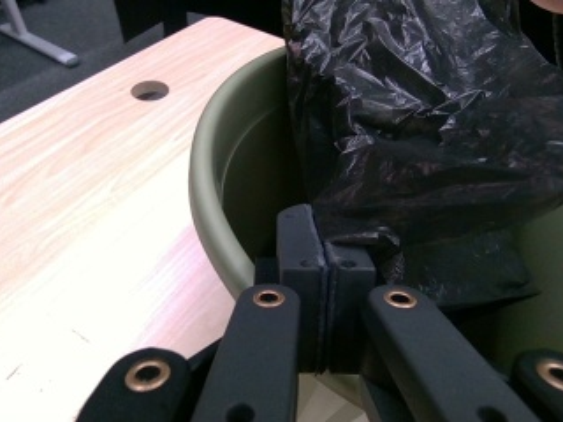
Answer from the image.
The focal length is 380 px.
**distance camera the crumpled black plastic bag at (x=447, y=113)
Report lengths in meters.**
Maybe 0.108 m.

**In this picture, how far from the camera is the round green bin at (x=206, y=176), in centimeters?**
About 13.1 cm from the camera.

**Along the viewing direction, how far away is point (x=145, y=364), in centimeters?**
5.7 cm.

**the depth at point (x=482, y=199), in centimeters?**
Point (x=482, y=199) sits about 8.9 cm away.

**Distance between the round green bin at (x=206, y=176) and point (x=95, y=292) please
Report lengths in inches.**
Around 9.4 in.

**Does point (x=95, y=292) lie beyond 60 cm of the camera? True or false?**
false

